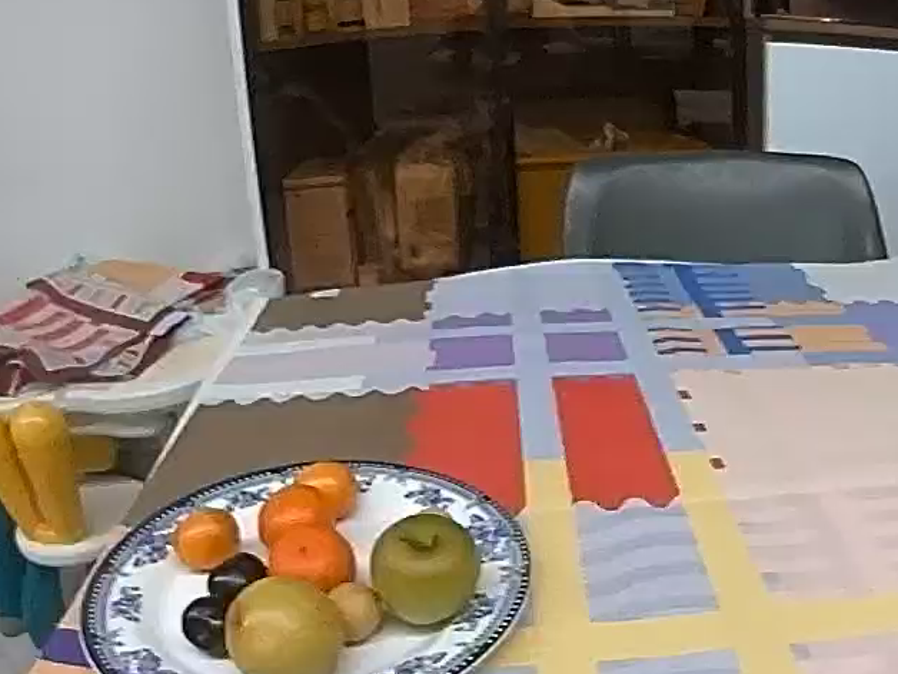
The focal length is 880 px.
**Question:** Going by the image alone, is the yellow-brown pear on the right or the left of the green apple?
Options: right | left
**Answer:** left

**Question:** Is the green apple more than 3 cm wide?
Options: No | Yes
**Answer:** Yes

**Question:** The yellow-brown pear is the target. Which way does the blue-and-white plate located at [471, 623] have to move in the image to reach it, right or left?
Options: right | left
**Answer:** left

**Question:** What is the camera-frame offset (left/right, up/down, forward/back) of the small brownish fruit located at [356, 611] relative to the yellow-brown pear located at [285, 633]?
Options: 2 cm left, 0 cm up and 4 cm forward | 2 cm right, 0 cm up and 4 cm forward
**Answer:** 2 cm right, 0 cm up and 4 cm forward

